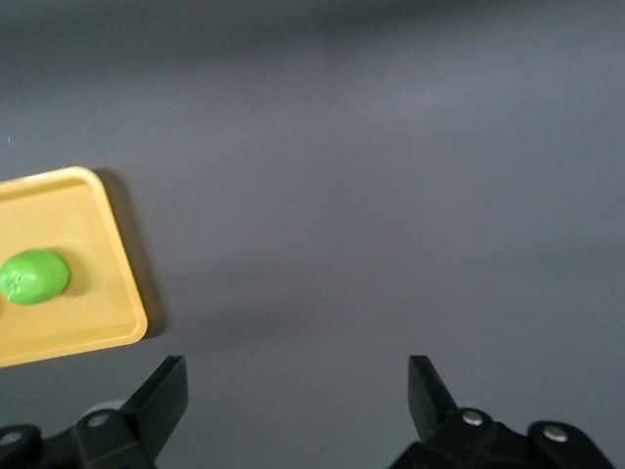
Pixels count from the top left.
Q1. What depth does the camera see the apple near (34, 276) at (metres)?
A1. Maybe 0.509 m.

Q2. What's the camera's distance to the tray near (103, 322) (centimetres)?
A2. 58.1 cm from the camera.

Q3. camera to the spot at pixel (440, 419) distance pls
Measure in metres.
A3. 0.112 m from the camera.

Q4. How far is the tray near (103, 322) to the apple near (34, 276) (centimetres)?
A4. approx 12.0 cm

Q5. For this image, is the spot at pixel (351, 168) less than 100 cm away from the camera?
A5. Yes

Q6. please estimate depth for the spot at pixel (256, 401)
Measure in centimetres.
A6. That's 60.5 cm.

